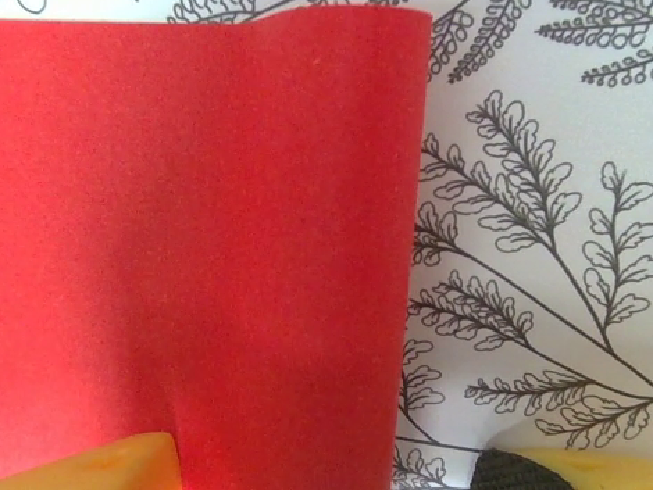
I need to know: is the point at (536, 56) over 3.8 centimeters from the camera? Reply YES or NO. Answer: YES.
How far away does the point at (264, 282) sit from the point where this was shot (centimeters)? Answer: 7.8 centimeters.
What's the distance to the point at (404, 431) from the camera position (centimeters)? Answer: 8.6 centimeters.
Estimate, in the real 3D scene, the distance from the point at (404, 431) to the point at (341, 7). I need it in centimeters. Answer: 6.3 centimeters.
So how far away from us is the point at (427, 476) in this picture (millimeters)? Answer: 87 millimeters.
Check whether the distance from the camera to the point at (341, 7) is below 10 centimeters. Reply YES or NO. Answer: YES.
